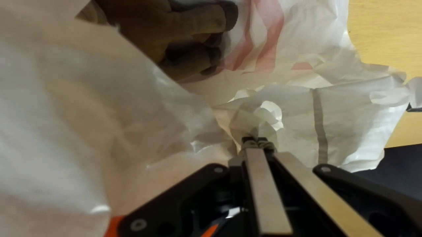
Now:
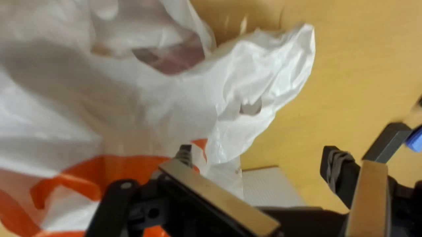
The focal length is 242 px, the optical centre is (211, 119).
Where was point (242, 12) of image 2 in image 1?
out of view
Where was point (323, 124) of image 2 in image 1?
[369, 52]
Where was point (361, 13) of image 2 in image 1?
out of view
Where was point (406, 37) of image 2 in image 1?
out of view
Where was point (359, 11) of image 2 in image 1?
out of view
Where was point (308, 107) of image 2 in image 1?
[359, 25]
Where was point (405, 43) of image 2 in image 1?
out of view
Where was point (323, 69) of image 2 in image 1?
out of view
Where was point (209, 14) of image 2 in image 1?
out of view
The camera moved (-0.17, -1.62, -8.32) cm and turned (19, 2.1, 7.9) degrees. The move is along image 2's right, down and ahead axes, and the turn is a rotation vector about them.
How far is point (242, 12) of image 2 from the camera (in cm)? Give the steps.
Same point in image 1: out of view, so can't triangulate
Estimated depth ≈ 30.8 cm
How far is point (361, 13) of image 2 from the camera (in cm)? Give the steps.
Same point in image 1: out of view, so can't triangulate
Estimated depth ≈ 35.8 cm
